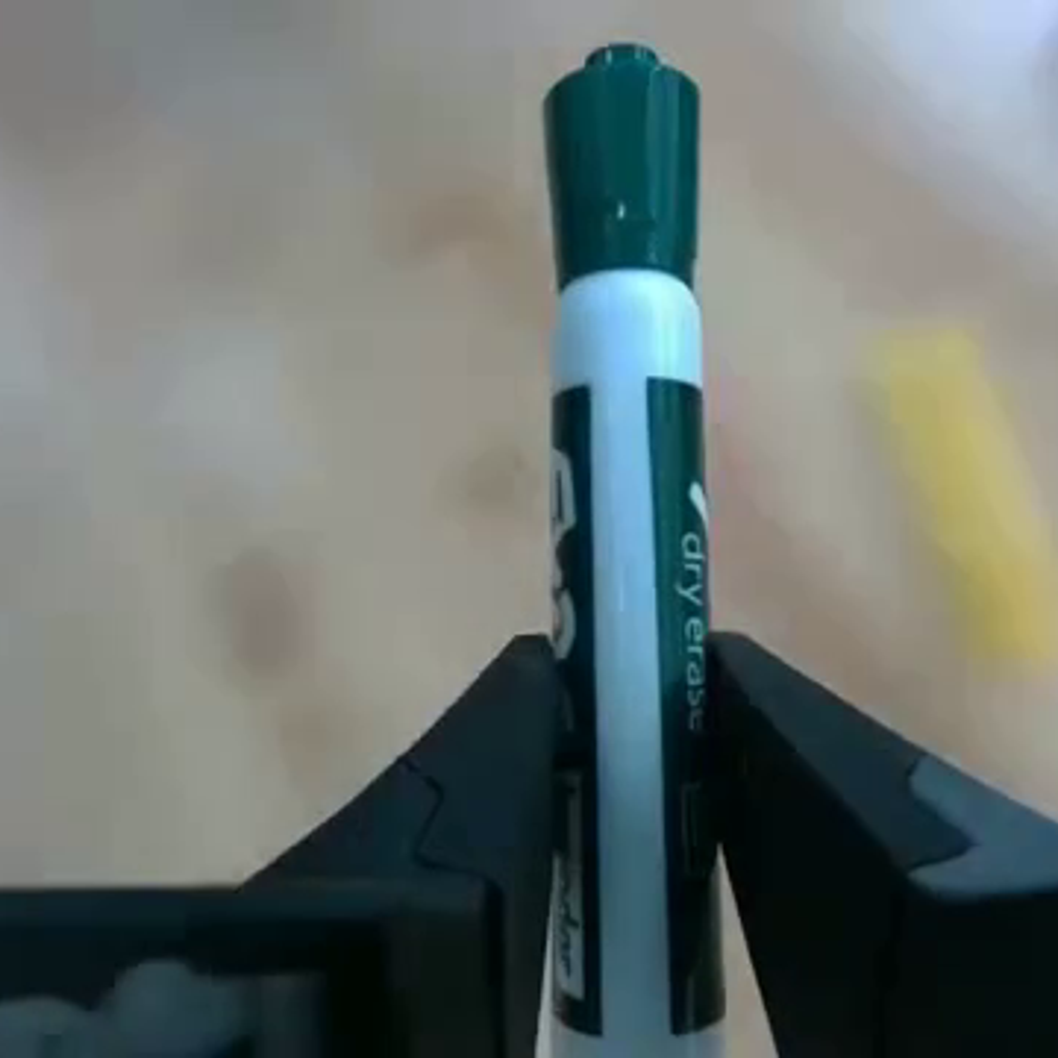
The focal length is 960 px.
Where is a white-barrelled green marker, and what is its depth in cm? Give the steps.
Position in the image: (636, 841)
Opposite edges: (558, 552), (708, 550)
Apparent size = √((708 - 558)² + (552 - 550)²) = 150 px
Physical size ≈ 1.5 cm
Depth = focal length × physical size / apparent size = 960 × 1.5 / 150 = 9.6 cm
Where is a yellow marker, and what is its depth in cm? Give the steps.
Position in the image: (936, 398)
Opposite edges: (910, 333), (1040, 668)
Apparent size = √((1040 - 910)² + (668 - 333)²) = 359 px
Physical size ≈ 8.4 cm
Depth = focal length × physical size / apparent size = 960 × 8.4 / 359 = 22.5 cm
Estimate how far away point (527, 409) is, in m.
0.24
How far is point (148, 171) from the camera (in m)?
0.27
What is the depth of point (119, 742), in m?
0.22
